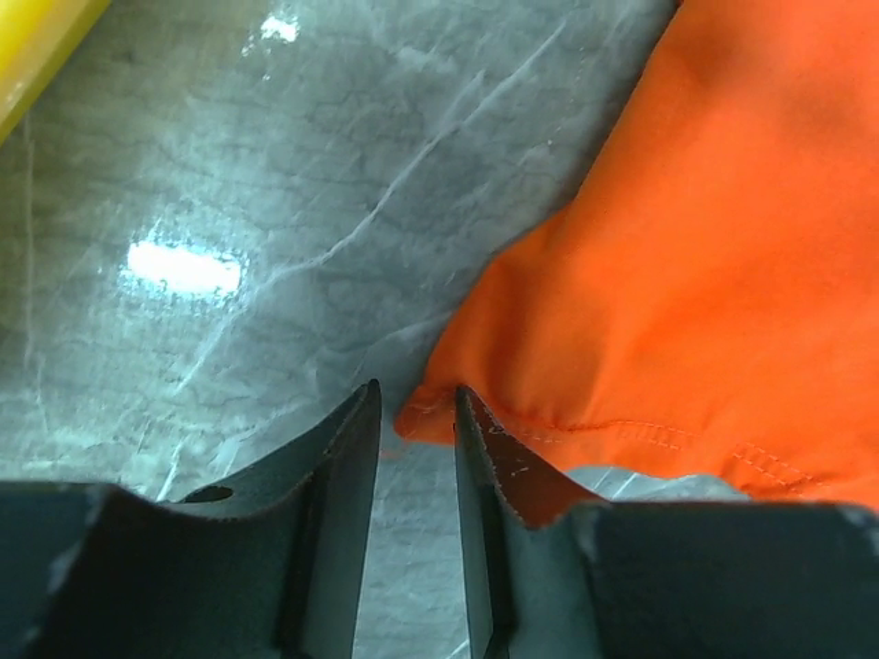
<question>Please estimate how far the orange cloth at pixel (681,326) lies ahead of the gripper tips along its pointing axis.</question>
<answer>Roughly 19 millimeters ahead of the tips.</answer>
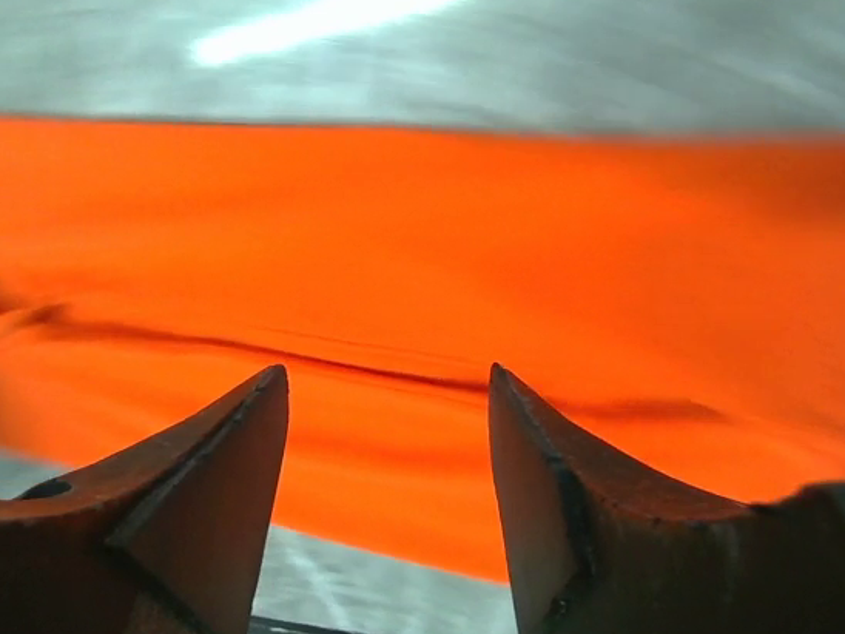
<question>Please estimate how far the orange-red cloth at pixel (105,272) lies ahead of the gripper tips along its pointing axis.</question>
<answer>Roughly 125 millimeters ahead of the tips.</answer>
